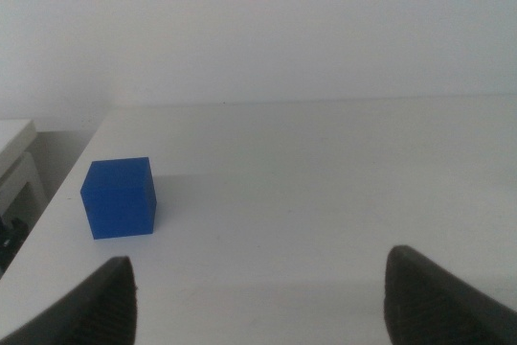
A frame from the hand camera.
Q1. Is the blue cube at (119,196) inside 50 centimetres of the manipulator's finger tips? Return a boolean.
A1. True

